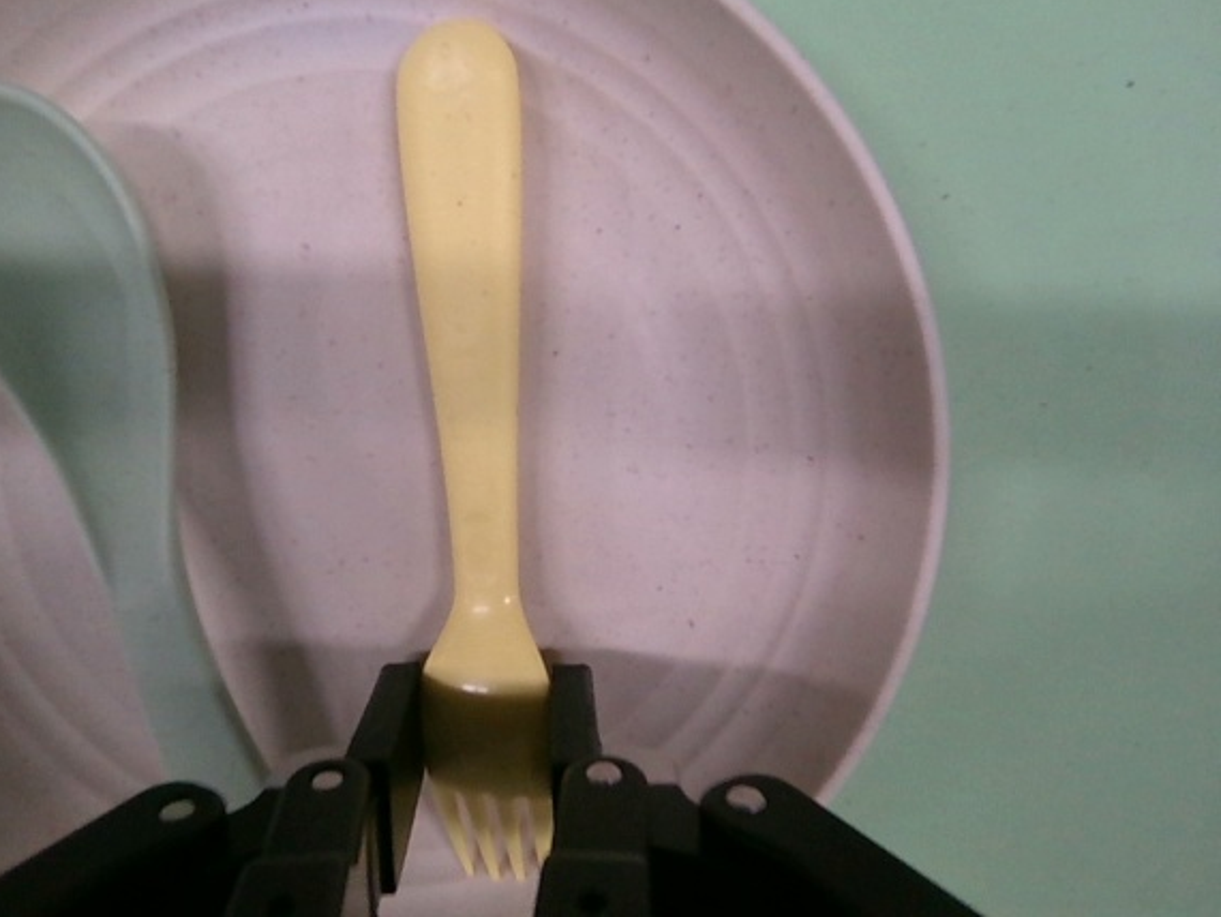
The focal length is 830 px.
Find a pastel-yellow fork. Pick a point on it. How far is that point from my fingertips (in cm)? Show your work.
Where the fingertips would meet: pixel (486, 708), depth: about 16.4 cm
Pastel-yellow fork: pixel (465, 384), depth: about 14.2 cm
Forward = object depth - fingertip depth = 14.2 - 16.4 = -2.2 cm
Right of the fingertips: about -0.2 cm
Down from the fingertips: about -6.3 cm
Distance = sqrt(forward^2 + right^2 + down^2) = sqrt((-2.2)^2 + (-0.2)^2 + (-6.3)^2) = 6.7 cm
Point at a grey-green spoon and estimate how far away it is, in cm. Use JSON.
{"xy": [52, 384], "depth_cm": 14.6}
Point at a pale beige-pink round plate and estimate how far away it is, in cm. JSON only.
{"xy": [750, 318], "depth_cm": 15.6}
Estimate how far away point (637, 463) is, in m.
0.160
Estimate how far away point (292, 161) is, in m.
0.151
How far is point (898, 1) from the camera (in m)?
0.151
